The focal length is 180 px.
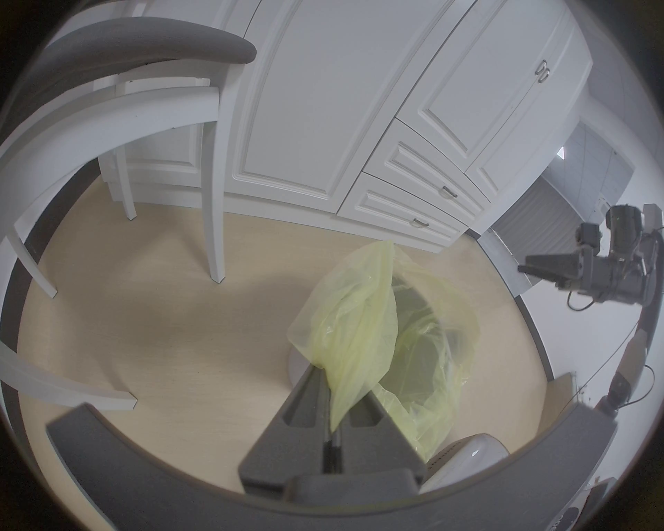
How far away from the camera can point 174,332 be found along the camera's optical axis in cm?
27.6

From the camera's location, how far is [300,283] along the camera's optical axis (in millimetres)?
490

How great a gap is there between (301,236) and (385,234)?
0.386 m

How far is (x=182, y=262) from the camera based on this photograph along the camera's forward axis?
366 mm

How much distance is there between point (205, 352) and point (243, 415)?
0.460ft

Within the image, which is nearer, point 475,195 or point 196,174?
point 196,174

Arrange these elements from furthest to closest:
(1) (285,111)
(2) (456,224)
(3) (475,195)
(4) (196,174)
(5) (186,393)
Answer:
(2) (456,224) > (3) (475,195) > (4) (196,174) > (1) (285,111) > (5) (186,393)

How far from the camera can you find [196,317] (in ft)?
1.037

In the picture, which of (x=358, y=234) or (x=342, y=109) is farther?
(x=358, y=234)

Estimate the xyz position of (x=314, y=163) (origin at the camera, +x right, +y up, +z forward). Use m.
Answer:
(-0.049, 0.286, 0.455)

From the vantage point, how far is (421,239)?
34.41 inches

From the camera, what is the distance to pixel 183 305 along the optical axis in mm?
315

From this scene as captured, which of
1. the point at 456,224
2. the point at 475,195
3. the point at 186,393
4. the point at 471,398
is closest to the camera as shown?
the point at 186,393

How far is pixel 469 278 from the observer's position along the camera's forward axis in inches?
43.16

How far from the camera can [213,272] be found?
0.354m

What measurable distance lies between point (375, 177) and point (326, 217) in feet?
0.730

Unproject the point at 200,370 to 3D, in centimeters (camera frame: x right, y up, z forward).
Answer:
(-25.1, -19.8, 26.3)

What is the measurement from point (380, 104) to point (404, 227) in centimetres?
52.4

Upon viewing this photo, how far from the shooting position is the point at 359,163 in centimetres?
47.8

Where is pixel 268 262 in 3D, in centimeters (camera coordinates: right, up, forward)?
(-17.6, 1.2, 48.6)

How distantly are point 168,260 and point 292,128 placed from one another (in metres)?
0.447

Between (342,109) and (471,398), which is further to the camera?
(471,398)

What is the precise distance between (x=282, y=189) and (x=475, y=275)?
1529 mm
